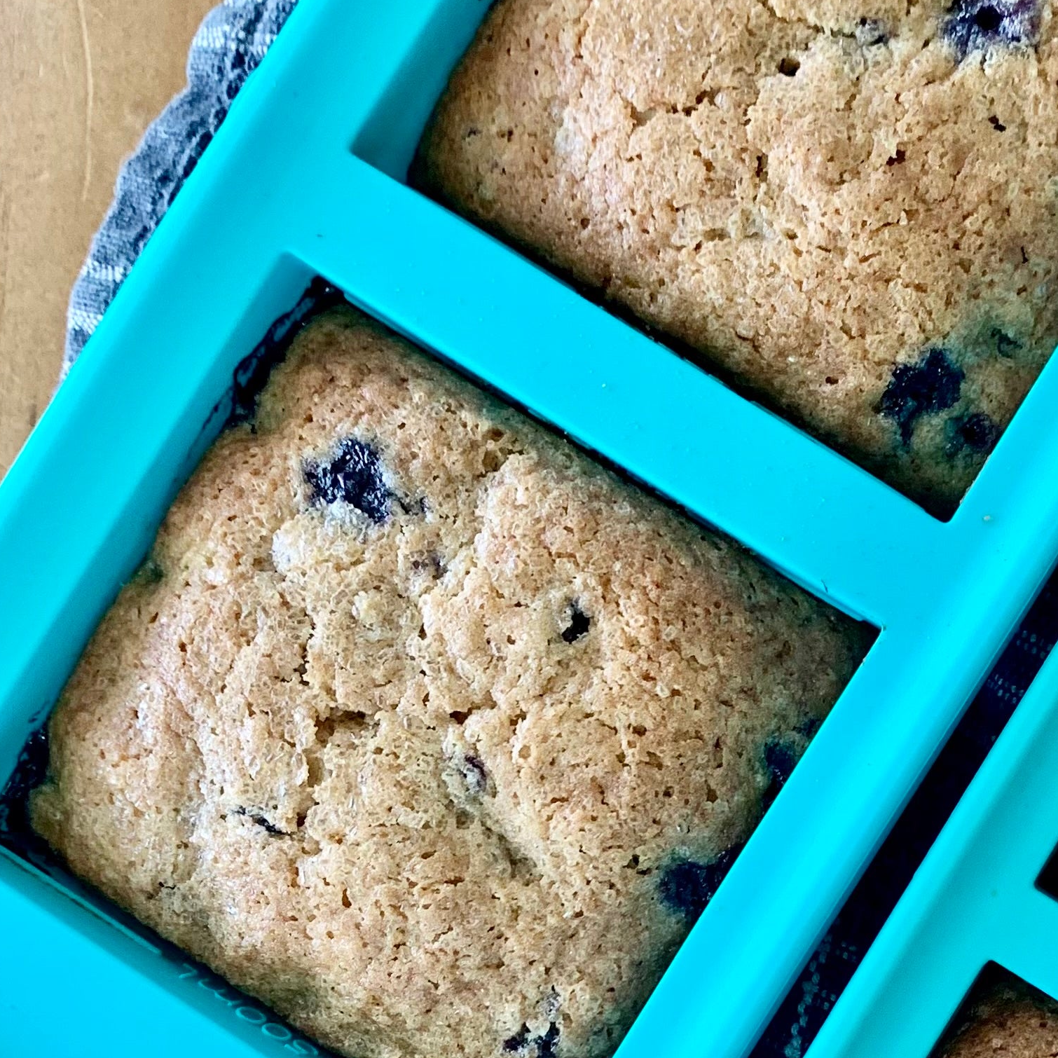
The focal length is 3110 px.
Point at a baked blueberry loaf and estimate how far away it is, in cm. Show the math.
Pixel: (431, 730)
Edges: (196, 476), (654, 977)
Span in the image = √((654 − 196)² + (977 − 476)²) = 679 px
Real span ≈ 10.6 cm
Distance = focal length × real span / span in the image = 3110 × 10.6 / 679 = 48.6 cm
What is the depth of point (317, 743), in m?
0.486
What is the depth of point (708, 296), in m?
0.480
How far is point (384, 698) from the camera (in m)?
0.484
